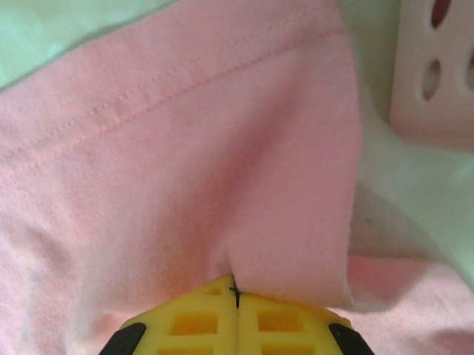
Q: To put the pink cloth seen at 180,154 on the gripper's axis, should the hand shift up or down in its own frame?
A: Up.
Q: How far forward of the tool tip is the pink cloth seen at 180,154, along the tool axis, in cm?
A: Around 1.4 cm.
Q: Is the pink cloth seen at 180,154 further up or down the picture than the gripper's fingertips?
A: Up.
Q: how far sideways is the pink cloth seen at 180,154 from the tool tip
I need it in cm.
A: 1.8 cm to the left.
